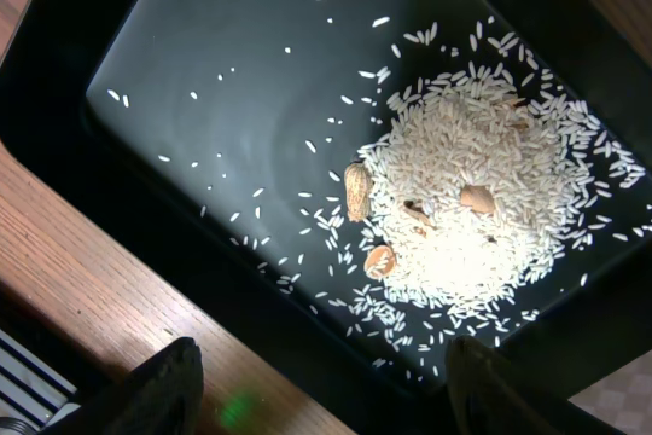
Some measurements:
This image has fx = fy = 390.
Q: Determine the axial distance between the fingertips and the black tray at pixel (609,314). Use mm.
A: 71
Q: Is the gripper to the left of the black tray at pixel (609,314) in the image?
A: yes
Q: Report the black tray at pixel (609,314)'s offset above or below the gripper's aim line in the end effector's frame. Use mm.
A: down 47
